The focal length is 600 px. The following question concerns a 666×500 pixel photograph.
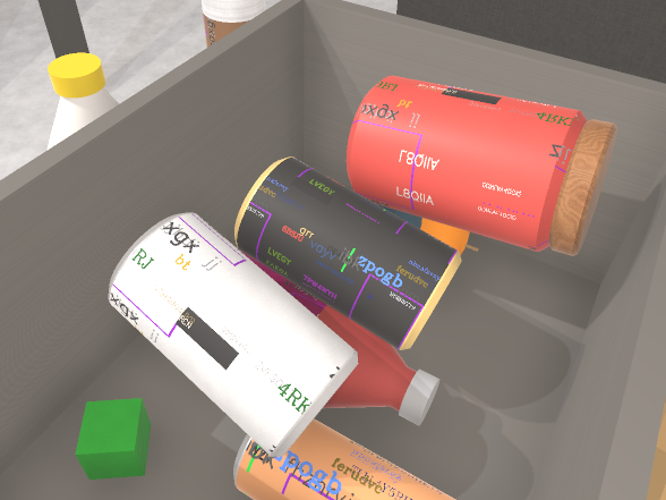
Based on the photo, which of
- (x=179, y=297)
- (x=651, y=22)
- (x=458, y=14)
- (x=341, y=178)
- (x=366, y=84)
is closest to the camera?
(x=179, y=297)

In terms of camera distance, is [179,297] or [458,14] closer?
[179,297]

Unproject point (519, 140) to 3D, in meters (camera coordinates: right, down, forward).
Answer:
(0.096, -0.057, 0.309)

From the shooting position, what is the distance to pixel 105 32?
2188 millimetres

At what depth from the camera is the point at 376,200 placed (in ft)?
1.208

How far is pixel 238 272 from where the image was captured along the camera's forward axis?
0.296 meters

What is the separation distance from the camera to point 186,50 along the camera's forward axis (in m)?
2.108

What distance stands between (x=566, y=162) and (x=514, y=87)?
12.6cm

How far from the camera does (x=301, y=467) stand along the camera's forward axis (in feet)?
1.033

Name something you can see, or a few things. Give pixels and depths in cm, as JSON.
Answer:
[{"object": "can", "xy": [230, 329], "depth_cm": 28.1}, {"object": "jar", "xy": [480, 161], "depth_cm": 31.6}, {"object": "block", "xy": [113, 439], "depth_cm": 34.1}]

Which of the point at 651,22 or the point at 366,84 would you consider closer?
the point at 366,84

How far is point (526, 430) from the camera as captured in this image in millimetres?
391

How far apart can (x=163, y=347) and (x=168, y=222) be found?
62 millimetres

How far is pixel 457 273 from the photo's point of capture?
0.481 m

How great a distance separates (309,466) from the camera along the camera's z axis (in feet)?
1.033

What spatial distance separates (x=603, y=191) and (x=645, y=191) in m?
0.026

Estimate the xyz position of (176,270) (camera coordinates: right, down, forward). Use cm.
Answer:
(-7.6, 1.0, 28.7)

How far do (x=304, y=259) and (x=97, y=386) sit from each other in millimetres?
179
